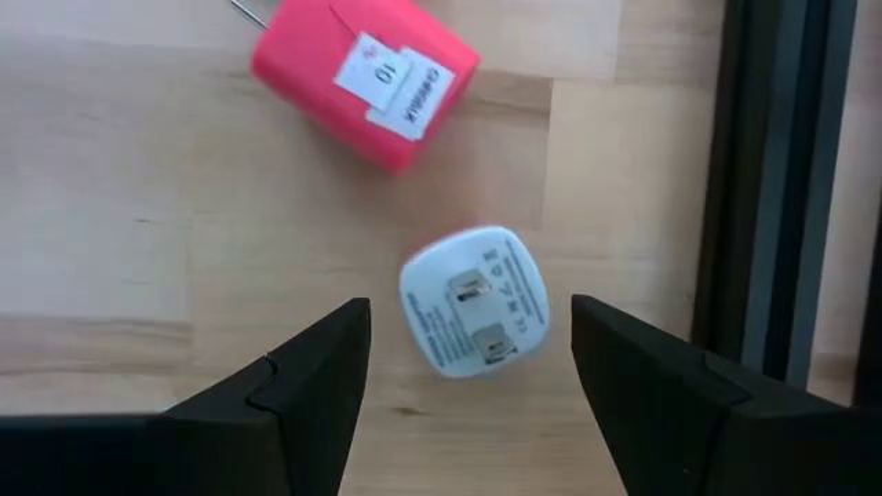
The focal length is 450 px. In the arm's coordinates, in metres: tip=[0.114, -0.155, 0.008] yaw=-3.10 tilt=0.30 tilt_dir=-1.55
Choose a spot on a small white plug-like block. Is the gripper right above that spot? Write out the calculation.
Small white plug-like block: pixel (473, 299)
Where the gripper would land: (481, 321)
Error right in the image: about -0.003 m
Error up in the image: about 0.007 m
Image right, in the arm's axes = (cos(yaw), sin(yaw)) = (cos(-3.10), sin(-3.10)) = (-0.999, -0.042)
Image up, in the arm's axes = (-sin(yaw), cos(yaw)) = (0.042, -0.999)
Move = error right * image right + error up * image up = -0.003 * (-0.999, -0.042) + 0.007 * (0.042, -0.999) = (0.003, -0.007) m
New position = tip + move = (0.114, -0.155) + (0.003, -0.007) = (0.117, -0.162) m
Distance to move = sqrt(0.003^2 + (-0.007)^2) = 0.008 m
Lined up (within 0.02 m)? 0.008 < 0.02, so yes
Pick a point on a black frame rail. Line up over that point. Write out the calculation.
Black frame rail: pixel (765, 179)
Where the gripper would land: (481, 321)
Error right in the image: about 0.073 m
Error up in the image: about 0.034 m
Image right, in the arm's axes = (cos(yaw), sin(yaw)) = (cos(-3.10), sin(-3.10)) = (-0.999, -0.042)
Image up, in the arm's axes = (-sin(yaw), cos(yaw)) = (0.042, -0.999)
Move = error right * image right + error up * image up = 0.073 * (-0.999, -0.042) + 0.034 * (0.042, -0.999) = (-0.071, -0.037) m
New position = tip + move = (0.114, -0.155) + (-0.071, -0.037) = (0.043, -0.192) m
Distance to move = sqrt((-0.071)^2 + (-0.037)^2) = 0.080 m
Lined up already (within 0.02 m)? 0.080 >= 0.02, so no
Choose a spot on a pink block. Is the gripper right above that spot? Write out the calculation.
Pink block: pixel (367, 76)
Where the gripper would land: (481, 321)
Error right in the image: about -0.025 m
Error up in the image: about 0.053 m
Image right, in the arm's axes = (cos(yaw), sin(yaw)) = (cos(-3.10), sin(-3.10)) = (-0.999, -0.042)
Image up, in the arm's axes = (-sin(yaw), cos(yaw)) = (0.042, -0.999)
Move = error right * image right + error up * image up = -0.025 * (-0.999, -0.042) + 0.053 * (0.042, -0.999) = (0.027, -0.052) m
New position = tip + move = (0.114, -0.155) + (0.027, -0.052) = (0.141, -0.207) m
Distance to move = sqrt(0.027^2 + (-0.052)^2) = 0.059 m
Lined up (within 0.02 m)? 0.059 >= 0.02, so no
